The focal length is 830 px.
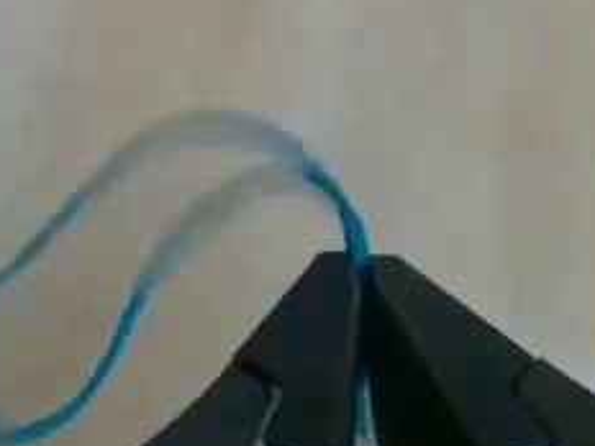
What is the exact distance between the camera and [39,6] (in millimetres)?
149

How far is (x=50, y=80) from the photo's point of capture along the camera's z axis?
148mm

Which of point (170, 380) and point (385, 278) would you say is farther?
point (170, 380)

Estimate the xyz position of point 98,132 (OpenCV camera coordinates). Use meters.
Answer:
(-0.036, -0.017, 0.151)

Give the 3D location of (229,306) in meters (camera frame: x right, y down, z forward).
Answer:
(-0.013, 0.015, 0.157)

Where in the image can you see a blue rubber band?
(124,303)

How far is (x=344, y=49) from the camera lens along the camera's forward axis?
0.174 m

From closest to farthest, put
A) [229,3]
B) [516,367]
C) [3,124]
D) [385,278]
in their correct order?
[516,367]
[385,278]
[3,124]
[229,3]

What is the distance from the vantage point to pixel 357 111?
173 millimetres

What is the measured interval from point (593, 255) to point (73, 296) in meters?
0.118

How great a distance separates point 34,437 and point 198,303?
35 millimetres

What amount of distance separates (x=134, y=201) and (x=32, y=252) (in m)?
0.020

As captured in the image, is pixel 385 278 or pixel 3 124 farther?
pixel 3 124

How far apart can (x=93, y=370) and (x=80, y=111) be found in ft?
0.150

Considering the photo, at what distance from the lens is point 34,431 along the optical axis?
0.462 ft

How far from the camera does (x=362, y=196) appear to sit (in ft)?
0.563

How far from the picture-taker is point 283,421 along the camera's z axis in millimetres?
65

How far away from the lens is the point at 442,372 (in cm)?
7.6
